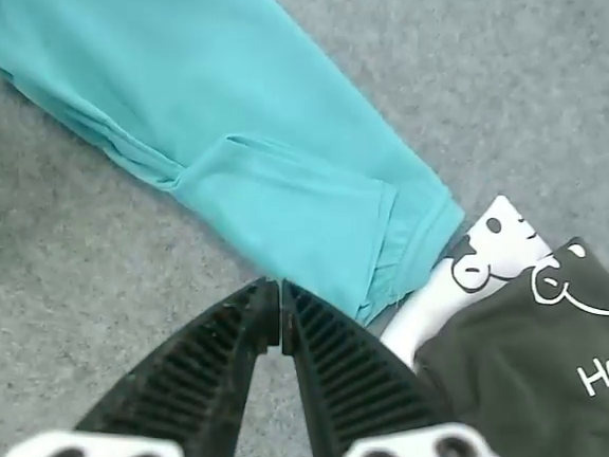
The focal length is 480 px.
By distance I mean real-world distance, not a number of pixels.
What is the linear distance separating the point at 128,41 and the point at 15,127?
3.16 inches

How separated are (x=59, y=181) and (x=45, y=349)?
0.097 metres

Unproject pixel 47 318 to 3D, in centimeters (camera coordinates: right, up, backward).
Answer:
(-14.8, -5.2, -27.9)

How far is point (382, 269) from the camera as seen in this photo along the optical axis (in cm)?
31.5

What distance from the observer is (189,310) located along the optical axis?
0.964 feet

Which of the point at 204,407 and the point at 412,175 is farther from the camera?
the point at 412,175

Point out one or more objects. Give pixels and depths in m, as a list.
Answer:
- green shirt (535, 395): 0.299 m

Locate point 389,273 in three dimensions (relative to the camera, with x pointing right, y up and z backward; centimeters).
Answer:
(5.6, -3.0, -31.6)

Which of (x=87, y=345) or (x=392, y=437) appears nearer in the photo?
(x=392, y=437)

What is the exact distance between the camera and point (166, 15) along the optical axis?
0.943 feet

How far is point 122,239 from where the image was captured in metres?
0.285

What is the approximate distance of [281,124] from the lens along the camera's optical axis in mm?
302

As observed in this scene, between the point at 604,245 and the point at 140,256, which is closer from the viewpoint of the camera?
the point at 140,256

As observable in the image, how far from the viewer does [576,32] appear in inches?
13.38

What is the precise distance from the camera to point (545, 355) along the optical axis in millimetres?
303

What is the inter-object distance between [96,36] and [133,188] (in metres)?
0.090

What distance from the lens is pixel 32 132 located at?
275 mm

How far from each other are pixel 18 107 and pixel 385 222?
0.227m
